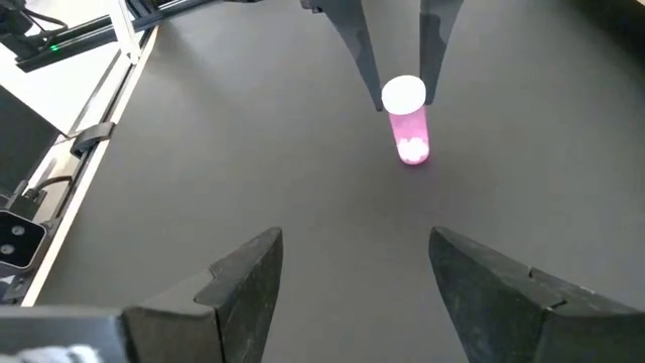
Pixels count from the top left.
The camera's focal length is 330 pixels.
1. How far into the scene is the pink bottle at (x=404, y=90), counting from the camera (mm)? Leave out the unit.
200
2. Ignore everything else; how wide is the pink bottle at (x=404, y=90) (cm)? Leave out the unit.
2.4
